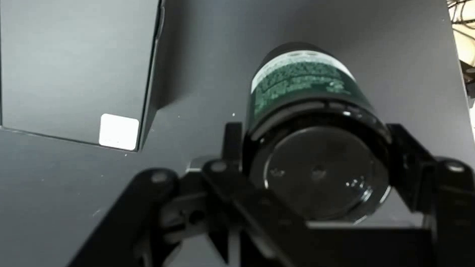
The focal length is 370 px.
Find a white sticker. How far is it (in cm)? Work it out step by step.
Location: (119, 132)
Edges: (99, 129), (138, 135)
Apparent size = √((138 − 99)² + (135 − 129)²) = 39 px
Actual size ≈ 2.8 cm
Depth = focal length × actual size ÷ apparent size = 370 × 2.8 ÷ 39 = 26.6 cm
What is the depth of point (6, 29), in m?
0.236
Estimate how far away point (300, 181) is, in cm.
15.2
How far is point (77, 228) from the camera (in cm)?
40.7
